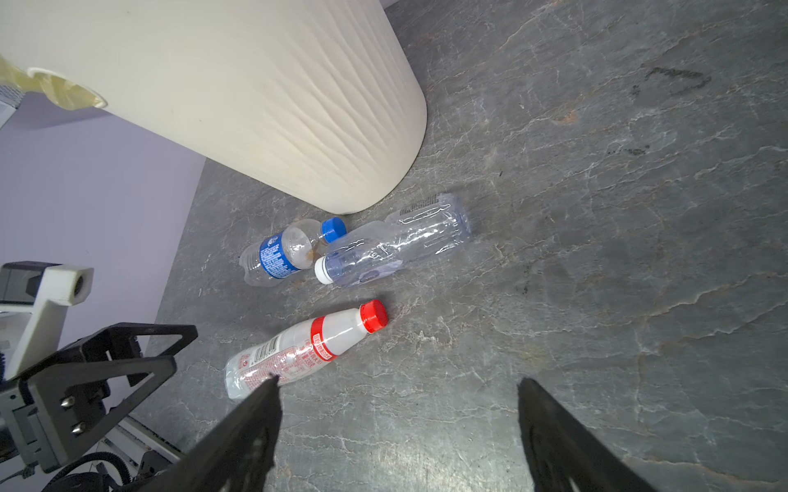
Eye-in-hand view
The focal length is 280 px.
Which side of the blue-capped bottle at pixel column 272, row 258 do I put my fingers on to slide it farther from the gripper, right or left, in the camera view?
Right
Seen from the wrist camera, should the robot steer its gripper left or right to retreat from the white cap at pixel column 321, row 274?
Right
